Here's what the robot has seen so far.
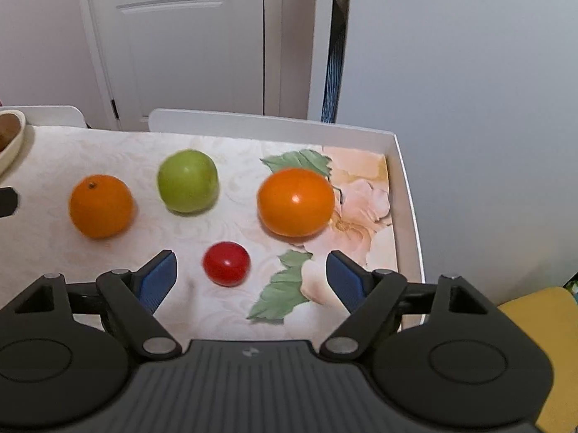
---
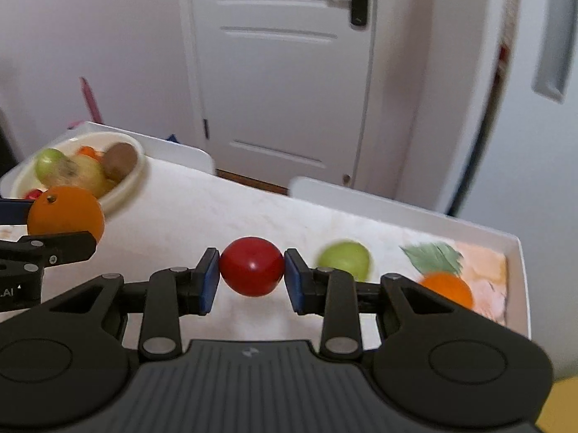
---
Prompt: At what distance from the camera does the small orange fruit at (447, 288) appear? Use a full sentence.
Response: The small orange fruit at (447, 288) lies at roughly 202 mm from the camera.

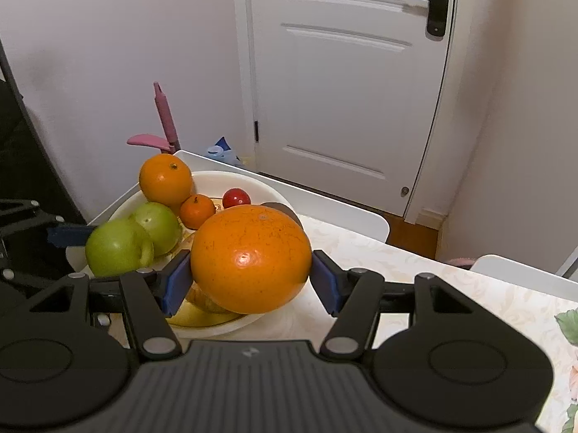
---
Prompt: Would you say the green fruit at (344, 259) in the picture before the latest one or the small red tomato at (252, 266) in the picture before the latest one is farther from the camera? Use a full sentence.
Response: Comparing the green fruit at (344, 259) in the picture before the latest one with the small red tomato at (252, 266) in the picture before the latest one, the object at greater depth is the green fruit.

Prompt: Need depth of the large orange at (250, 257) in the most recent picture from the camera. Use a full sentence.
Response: The depth at the large orange at (250, 257) in the most recent picture is 116 mm.

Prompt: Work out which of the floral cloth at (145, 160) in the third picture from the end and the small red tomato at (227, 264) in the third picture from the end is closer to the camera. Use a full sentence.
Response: Looking at the floral cloth at (145, 160) in the third picture from the end and the small red tomato at (227, 264) in the third picture from the end, what sits nearer the lens is the small red tomato.

